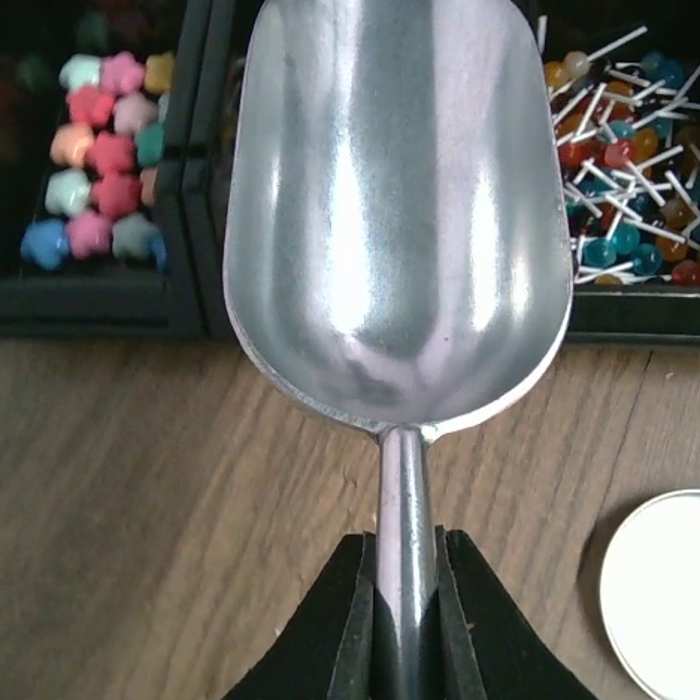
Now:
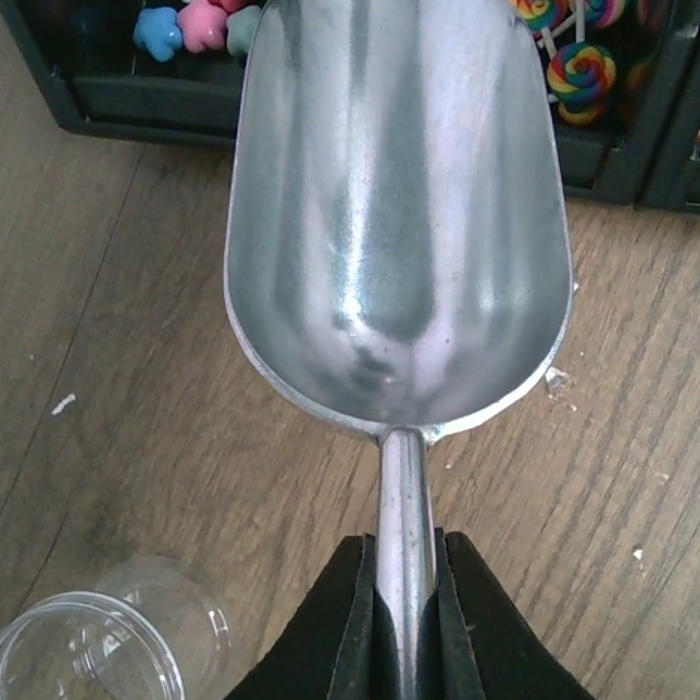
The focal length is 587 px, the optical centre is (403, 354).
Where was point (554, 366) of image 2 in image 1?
hidden
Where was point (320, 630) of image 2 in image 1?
on the gripper
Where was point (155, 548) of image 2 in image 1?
out of view
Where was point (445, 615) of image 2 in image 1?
on the gripper
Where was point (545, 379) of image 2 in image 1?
hidden
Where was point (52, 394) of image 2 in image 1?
out of view
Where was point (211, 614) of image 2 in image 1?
out of view
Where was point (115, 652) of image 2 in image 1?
out of view
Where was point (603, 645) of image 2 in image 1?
out of view
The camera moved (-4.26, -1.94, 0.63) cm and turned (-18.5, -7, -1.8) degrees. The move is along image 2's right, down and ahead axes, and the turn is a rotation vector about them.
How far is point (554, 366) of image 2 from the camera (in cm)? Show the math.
Same point in image 1: hidden, so can't triangulate
Estimated depth ~ 25.2 cm
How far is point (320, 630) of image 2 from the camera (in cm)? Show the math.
Same point in image 1: it moves with the camera, so can't triangulate
Estimated depth ~ 6.3 cm
